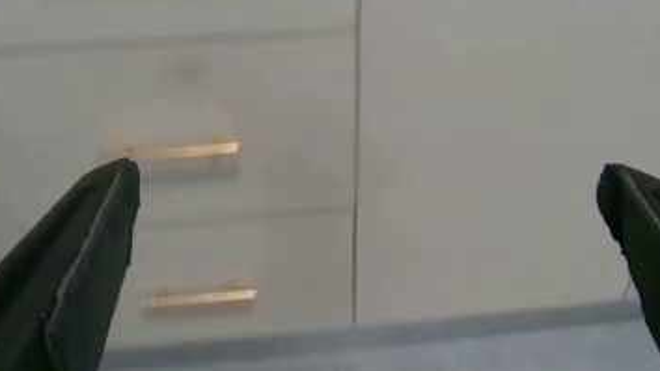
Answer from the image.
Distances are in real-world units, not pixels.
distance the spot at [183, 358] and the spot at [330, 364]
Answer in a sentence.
distance from the spot at [183, 358] to the spot at [330, 364] is roughly 9.4 inches

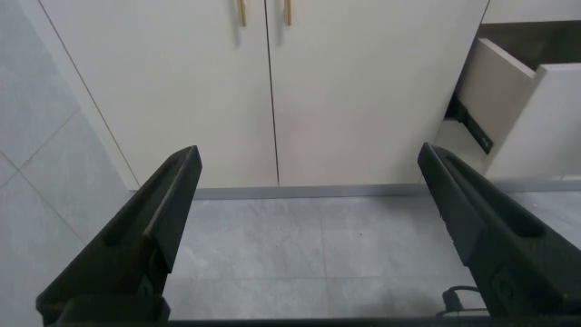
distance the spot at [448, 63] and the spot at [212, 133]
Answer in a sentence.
distance from the spot at [448, 63] to the spot at [212, 133] is roughly 22.5 inches

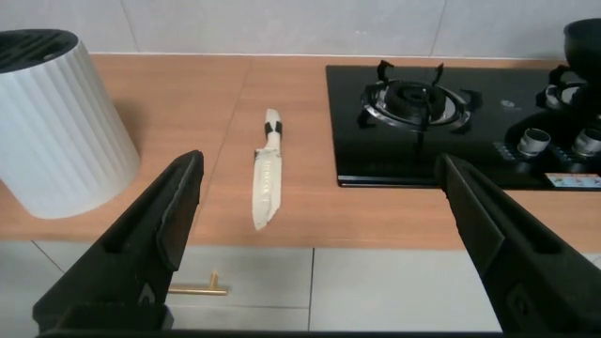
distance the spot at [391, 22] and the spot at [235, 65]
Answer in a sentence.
distance from the spot at [391, 22] to the spot at [235, 65] is roughly 16.5 inches

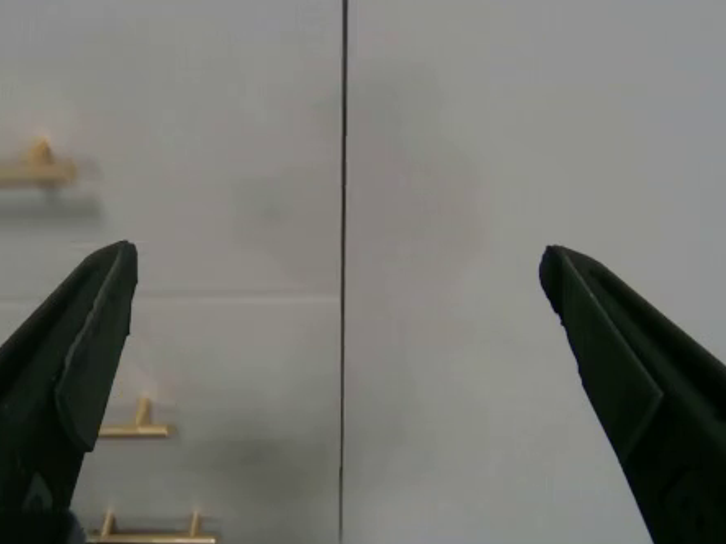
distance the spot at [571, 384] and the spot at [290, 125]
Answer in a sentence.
distance from the spot at [571, 384] to the spot at [290, 125] is roughly 13.4 inches

